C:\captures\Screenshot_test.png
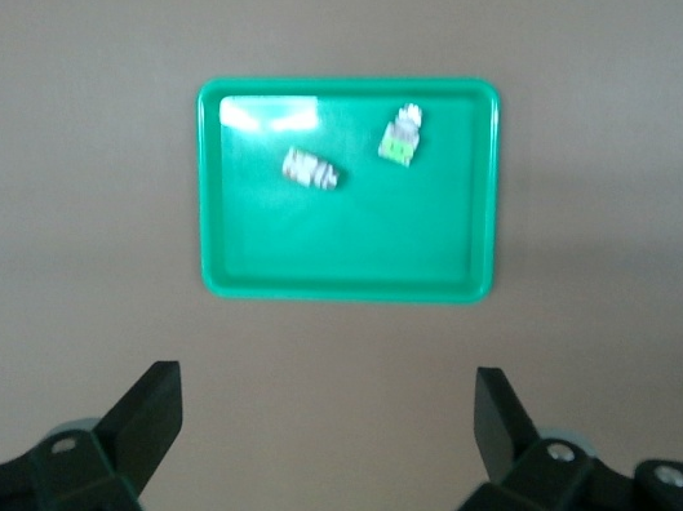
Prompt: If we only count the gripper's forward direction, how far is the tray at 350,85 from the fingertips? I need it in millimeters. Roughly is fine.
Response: I'd say 404 mm.

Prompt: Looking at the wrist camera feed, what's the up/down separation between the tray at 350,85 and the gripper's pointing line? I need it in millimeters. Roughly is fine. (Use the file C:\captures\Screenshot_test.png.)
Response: Moving 161 mm up aligns it.

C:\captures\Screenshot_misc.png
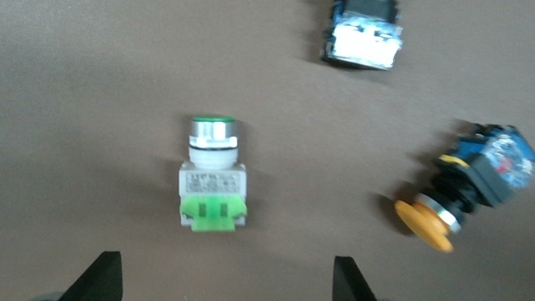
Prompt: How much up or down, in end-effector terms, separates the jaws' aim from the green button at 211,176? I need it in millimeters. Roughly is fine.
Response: Estimate: 40 mm up.

